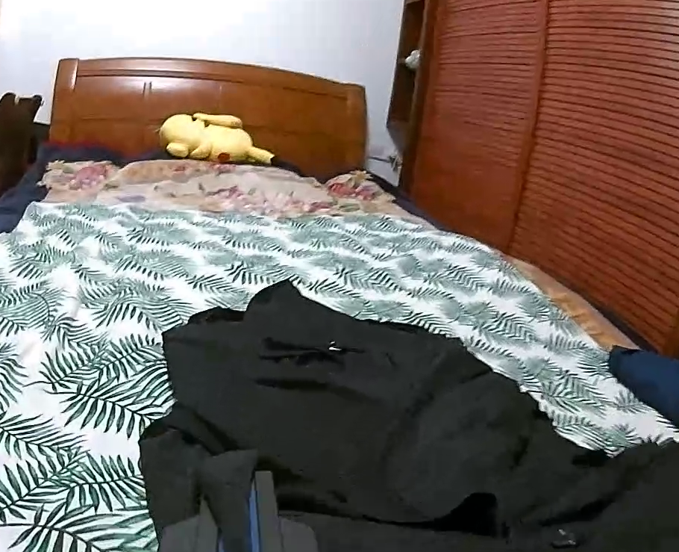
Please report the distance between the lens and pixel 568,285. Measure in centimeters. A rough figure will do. 121 cm
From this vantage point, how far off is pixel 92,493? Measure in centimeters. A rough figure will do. 26 cm
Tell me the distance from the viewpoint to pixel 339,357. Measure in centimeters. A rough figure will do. 52 cm
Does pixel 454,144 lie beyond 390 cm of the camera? Nope
